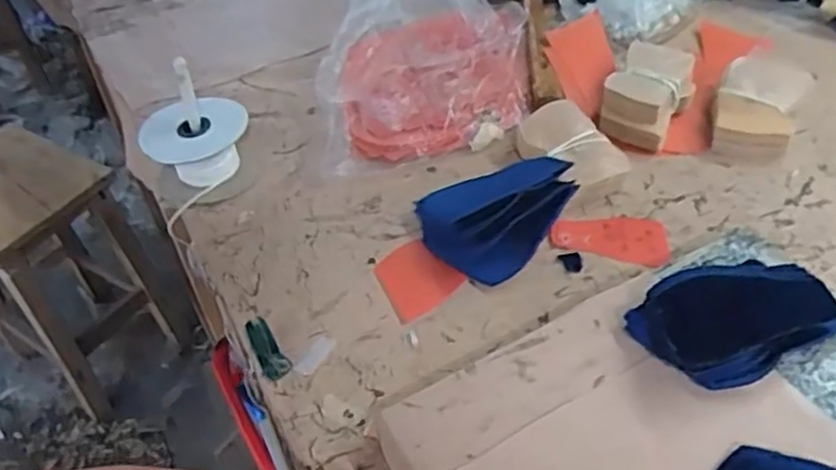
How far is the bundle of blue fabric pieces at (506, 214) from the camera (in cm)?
56.3
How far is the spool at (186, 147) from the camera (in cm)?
64.6
